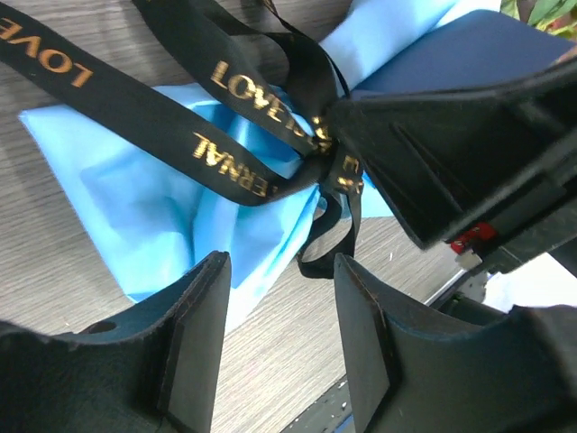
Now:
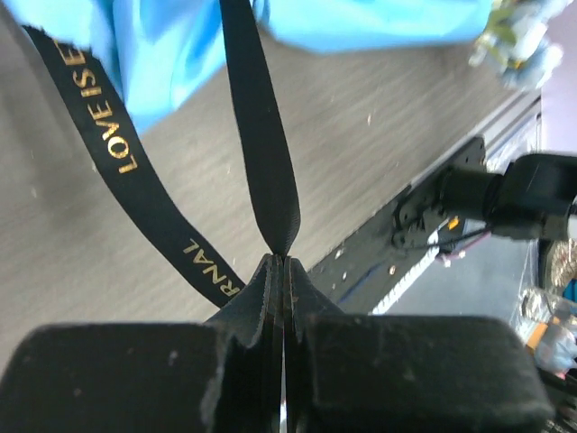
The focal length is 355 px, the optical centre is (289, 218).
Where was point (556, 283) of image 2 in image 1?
hidden
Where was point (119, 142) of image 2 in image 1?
hidden
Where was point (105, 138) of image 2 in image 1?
hidden
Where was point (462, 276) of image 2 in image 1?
hidden
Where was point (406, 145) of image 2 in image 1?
[418, 276]
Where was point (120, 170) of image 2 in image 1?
hidden
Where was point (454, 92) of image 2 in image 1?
hidden
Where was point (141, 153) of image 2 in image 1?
hidden
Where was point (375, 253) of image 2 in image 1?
hidden
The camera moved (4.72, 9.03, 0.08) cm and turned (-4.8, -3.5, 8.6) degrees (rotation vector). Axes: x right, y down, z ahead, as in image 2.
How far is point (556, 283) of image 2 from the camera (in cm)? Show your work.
Same point in image 1: hidden, so can't triangulate
Depth by eye ~ 81.5 cm
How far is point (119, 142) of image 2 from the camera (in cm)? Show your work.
Same point in image 1: hidden, so can't triangulate
Depth by eye ~ 17.0 cm
